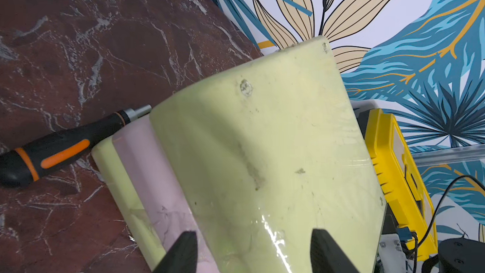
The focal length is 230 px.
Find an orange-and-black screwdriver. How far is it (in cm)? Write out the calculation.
Location: (33, 160)
Edges: (66, 130), (77, 158)
Size in the image = sqrt((77 - 66)^2 + (158 - 130)^2) = 30 px
Actual size ≈ 2.9 cm
Depth = focal length * actual size / size in the image = 230 * 2.9 / 30 = 22.2 cm
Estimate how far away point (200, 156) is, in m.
0.126
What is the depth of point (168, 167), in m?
0.166
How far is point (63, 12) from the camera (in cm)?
27.9
